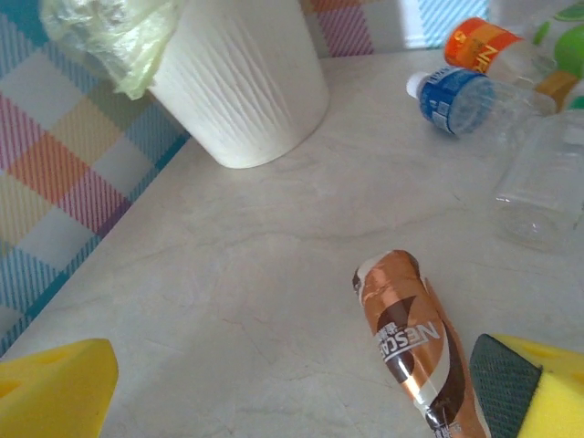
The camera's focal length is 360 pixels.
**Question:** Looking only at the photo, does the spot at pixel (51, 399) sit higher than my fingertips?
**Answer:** no

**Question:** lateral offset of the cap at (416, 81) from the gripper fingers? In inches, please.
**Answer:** right by 5.9 in

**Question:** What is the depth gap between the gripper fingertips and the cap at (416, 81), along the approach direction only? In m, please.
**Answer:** 0.383 m

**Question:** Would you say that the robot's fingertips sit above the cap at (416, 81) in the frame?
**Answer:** no

